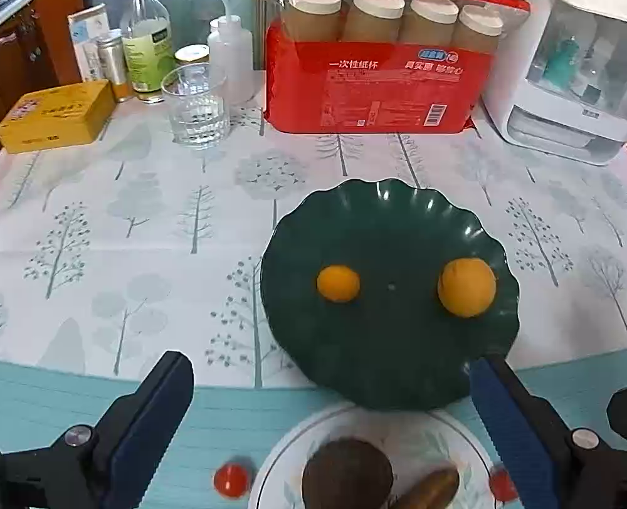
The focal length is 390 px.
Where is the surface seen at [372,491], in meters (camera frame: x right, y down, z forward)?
(0.038, 0.156, 0.217)

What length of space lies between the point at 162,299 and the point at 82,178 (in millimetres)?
225

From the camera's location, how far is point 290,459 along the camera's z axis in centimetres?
26.7

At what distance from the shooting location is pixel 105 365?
0.30 metres

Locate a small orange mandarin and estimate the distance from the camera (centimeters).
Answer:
(338, 284), 32.6 centimeters

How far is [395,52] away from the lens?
0.38 meters

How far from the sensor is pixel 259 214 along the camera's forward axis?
0.40 metres

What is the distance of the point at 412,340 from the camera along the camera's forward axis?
12.76 inches

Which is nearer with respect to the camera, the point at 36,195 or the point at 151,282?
the point at 151,282

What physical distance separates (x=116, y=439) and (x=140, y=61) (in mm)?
535

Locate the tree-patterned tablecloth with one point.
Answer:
(130, 230)

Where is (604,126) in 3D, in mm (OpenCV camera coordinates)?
(425, -188, 424)

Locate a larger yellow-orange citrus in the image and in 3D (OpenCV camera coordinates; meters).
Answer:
[466,288], at (0.131, 0.029, 0.311)

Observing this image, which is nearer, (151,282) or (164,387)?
(164,387)

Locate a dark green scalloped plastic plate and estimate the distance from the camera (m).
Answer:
(380, 218), 0.395 m

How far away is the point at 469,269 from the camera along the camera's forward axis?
314mm

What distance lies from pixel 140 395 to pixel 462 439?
282mm

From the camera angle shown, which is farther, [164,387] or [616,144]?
[616,144]

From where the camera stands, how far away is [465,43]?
14.87 inches

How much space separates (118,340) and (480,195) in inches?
16.96

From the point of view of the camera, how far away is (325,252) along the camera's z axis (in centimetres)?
37.0

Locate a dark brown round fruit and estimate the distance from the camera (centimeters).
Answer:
(346,481), 21.5 centimeters
